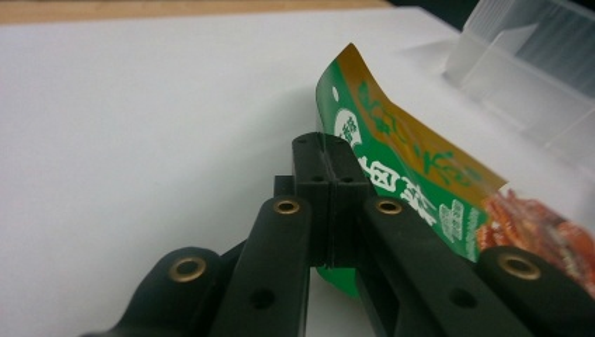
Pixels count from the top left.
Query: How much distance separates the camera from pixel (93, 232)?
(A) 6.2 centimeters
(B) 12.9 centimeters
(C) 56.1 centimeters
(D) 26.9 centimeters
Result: B
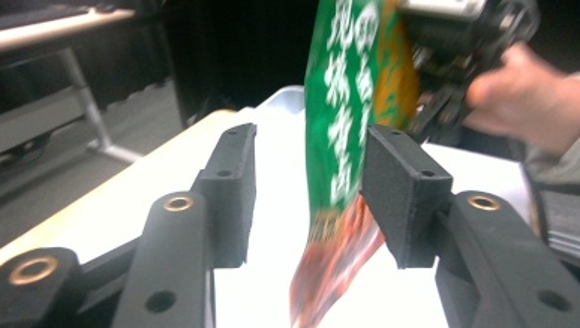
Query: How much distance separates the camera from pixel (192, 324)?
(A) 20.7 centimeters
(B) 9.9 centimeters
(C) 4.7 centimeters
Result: C
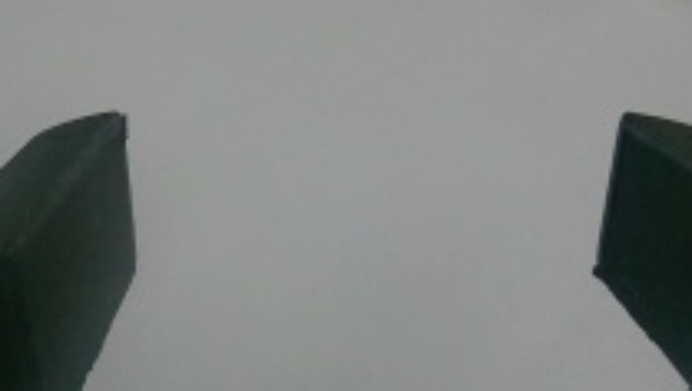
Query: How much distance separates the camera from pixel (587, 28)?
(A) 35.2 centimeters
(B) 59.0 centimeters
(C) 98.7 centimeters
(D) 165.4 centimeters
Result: A
